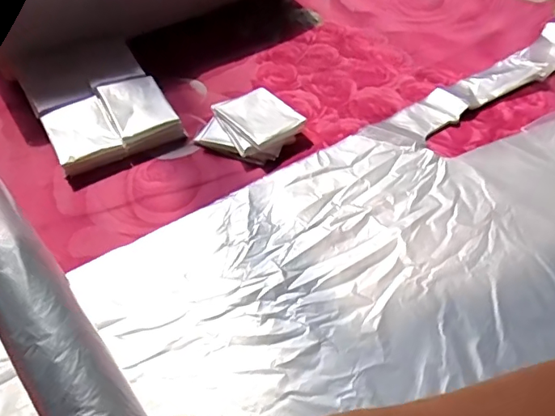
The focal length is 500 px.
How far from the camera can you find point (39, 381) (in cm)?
23.8

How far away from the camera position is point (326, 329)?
0.39m

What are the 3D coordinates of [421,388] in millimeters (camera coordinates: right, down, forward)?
(105, 131, 363)

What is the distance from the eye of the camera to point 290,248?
43.9 centimetres

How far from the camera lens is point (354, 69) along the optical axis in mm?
589

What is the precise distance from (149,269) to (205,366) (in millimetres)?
99

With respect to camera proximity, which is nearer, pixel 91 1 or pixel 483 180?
pixel 483 180

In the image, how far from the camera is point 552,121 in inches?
20.40

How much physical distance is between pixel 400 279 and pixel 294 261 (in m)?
0.09

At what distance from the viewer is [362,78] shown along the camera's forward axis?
0.58 metres

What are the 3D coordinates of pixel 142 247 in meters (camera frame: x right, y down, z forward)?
(-0.118, 0.035, 0.440)

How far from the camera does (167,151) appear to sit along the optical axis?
521 millimetres

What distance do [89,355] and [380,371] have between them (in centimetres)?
21.8

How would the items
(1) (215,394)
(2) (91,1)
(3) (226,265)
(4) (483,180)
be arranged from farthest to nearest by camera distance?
1. (2) (91,1)
2. (4) (483,180)
3. (3) (226,265)
4. (1) (215,394)

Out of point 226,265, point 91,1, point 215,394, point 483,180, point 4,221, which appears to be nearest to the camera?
point 4,221

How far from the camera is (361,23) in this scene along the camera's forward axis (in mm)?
639

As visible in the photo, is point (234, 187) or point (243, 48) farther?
point (243, 48)

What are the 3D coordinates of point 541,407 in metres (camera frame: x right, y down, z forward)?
(0.128, 0.097, 0.243)

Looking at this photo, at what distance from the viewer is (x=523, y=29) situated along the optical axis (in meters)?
0.63

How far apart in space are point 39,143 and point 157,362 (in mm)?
287

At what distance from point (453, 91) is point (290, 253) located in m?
0.27

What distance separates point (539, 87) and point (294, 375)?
420 millimetres

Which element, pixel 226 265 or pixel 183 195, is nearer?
pixel 226 265
